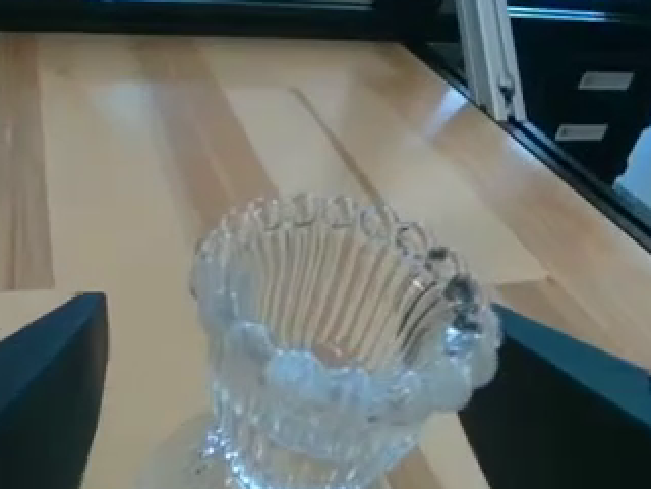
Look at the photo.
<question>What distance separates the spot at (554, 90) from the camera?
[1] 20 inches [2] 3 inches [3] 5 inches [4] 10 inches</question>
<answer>[1]</answer>
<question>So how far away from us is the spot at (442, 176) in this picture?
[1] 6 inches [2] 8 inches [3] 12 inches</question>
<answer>[3]</answer>
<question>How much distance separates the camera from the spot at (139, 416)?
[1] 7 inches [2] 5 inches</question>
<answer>[1]</answer>
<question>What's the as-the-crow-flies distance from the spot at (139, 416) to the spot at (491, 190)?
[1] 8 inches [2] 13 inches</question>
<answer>[1]</answer>
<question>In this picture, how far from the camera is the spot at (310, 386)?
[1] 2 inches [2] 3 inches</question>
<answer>[2]</answer>
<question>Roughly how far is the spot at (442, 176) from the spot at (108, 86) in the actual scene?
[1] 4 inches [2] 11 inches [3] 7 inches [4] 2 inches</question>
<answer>[3]</answer>
